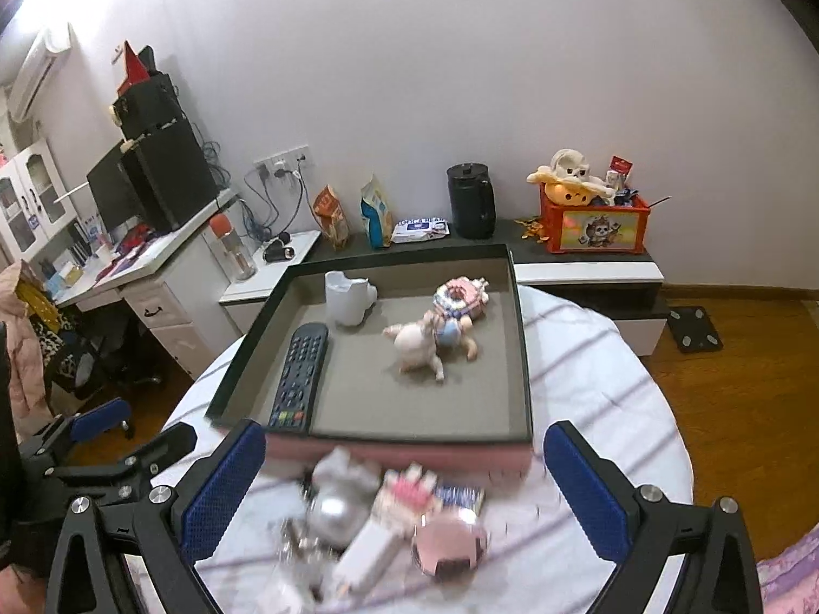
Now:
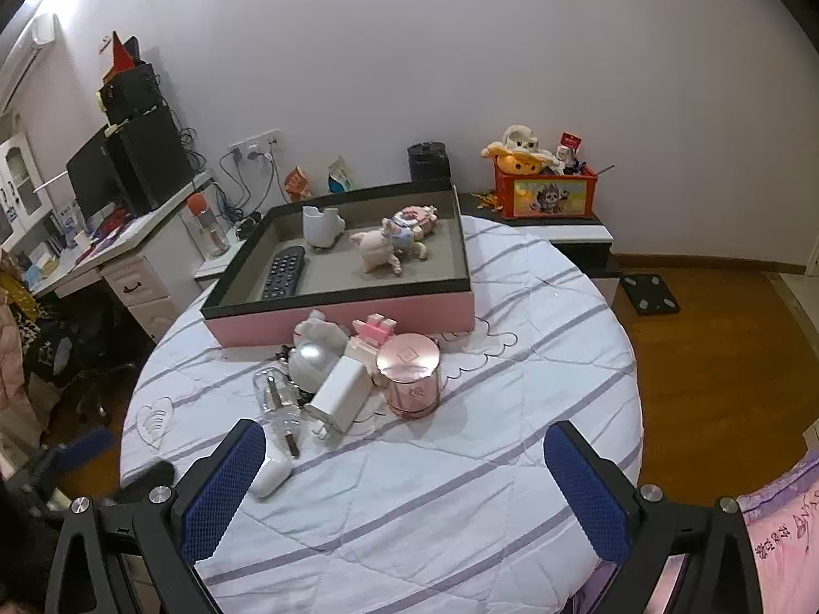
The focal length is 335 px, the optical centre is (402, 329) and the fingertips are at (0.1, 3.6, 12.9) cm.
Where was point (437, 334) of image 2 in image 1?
[484, 476]
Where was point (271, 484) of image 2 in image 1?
out of view
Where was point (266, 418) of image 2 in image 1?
[285, 562]
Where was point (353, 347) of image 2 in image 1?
[384, 506]
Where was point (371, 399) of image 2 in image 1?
[402, 552]
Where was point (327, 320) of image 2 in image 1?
[353, 462]
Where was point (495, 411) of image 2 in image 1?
[538, 581]
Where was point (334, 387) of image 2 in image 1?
[361, 558]
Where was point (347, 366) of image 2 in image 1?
[376, 536]
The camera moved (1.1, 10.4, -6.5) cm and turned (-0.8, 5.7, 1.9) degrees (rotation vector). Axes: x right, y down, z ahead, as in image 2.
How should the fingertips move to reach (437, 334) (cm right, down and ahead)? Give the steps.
In image 1: (484, 476)
Lens distortion: too large to triangulate
Depth by eye ≈ 30.9 cm
Right of the camera = (x - centre x) * depth / focal length = (437 - 402) * 30.9 / 335 = 3.2 cm
Down from the camera = (y - centre y) * depth / focal length = (334 - 329) * 30.9 / 335 = 0.5 cm
Offset = (right, down, depth) - fingertips = (3.2, 0.5, 30.9) - (0.1, 3.6, 12.9) = (3.1, -3.1, 18.0) cm
Would the fingertips close on that exact spot? no
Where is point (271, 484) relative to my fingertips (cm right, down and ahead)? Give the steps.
In image 1: out of view, so can't triangulate
Depth by eye ≈ 22.0 cm
Right of the camera ≈ -10.0 cm
Down from the camera ≈ 11.8 cm
Offset = (right, down, depth) - fingertips = (-10.0, 11.8, 22.0) - (0.1, 3.6, 12.9) = (-10.1, 8.2, 9.1) cm
Would the fingertips close on that exact spot? no
